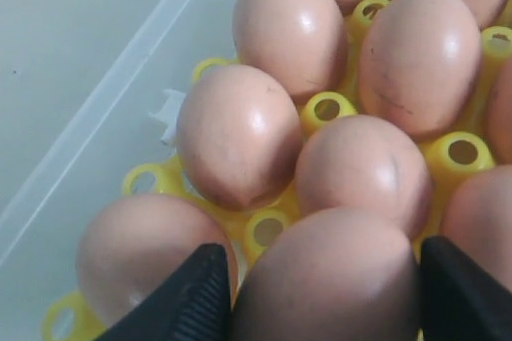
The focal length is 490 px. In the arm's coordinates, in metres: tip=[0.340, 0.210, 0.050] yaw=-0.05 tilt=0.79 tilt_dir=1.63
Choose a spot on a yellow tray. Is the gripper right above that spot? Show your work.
Yellow tray: pixel (463, 152)
Spot straight below the gripper: (322, 278)
Error right in the picture ≈ 0.044 m
Error up in the picture ≈ 0.045 m
Picture right, in the arm's axes = (cos(yaw), sin(yaw)) = (cos(-0.05), sin(-0.05)) = (0.999, -0.050)
Picture up, in the arm's axes = (-sin(yaw), cos(yaw)) = (0.050, 0.999)
Move = error right * picture right + error up * picture up = 0.044 * (0.999, -0.050) + 0.045 * (0.050, 0.999) = (0.046, 0.043) m
Target = tip + move = (0.340, 0.210) + (0.046, 0.043) = (0.386, 0.253) m
Distance to move = sqrt(0.046^2 + 0.043^2) = 0.063 m
Lined up (within 0.02 m)? 0.063 >= 0.02, so no
